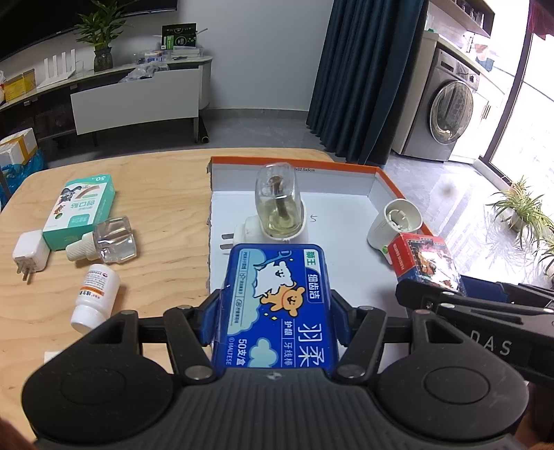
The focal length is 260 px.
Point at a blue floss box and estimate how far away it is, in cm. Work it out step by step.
Position in the image: (274, 316)
Endpoints: (219, 310), (329, 307)
Size in pixels = √((329 − 219)² + (310 − 307)²) = 110 px
Real size ≈ 5.4 cm
Depth = focal length × real size / size in pixels = 260 × 5.4 / 110 = 12.8 cm
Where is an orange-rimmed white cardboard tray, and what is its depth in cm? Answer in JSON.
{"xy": [343, 197], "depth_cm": 34.6}
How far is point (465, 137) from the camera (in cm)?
159.3
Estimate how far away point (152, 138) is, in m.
1.217
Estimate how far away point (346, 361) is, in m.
0.064
